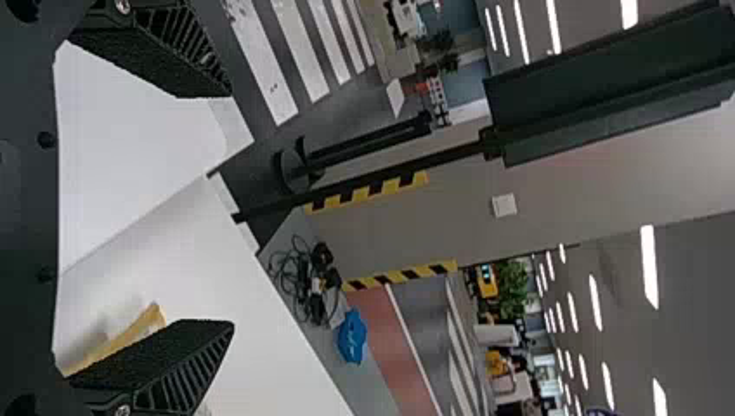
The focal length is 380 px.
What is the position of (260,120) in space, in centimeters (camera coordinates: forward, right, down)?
(214.3, -64.1, -49.0)

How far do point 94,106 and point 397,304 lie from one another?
3684mm

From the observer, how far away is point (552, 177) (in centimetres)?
204.6

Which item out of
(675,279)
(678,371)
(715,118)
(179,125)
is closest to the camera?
(179,125)

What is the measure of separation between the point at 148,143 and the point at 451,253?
2.077m

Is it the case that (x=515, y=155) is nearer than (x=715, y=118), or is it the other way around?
(x=515, y=155)

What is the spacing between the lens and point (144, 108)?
0.400 metres

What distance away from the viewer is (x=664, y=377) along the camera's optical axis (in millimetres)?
4833

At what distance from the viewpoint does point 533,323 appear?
513.34 inches

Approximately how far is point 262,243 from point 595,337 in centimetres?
774.5

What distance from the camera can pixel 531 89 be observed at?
49.85 inches

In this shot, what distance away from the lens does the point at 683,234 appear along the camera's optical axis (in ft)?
11.576

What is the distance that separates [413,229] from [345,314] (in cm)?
73.8

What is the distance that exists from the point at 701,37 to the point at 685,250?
3310mm

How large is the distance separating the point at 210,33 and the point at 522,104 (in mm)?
1540

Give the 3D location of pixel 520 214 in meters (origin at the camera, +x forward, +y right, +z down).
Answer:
(2.145, 0.841, 0.044)

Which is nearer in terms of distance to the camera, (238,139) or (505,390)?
(238,139)

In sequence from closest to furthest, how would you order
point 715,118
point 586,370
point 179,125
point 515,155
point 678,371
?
point 179,125, point 515,155, point 715,118, point 678,371, point 586,370

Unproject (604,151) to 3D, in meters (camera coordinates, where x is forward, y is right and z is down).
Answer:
(1.954, 1.205, -0.286)

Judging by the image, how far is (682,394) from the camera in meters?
4.489

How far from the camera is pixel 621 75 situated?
1189 mm

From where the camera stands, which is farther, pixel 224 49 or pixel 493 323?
pixel 493 323

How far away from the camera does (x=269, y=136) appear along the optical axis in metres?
2.200
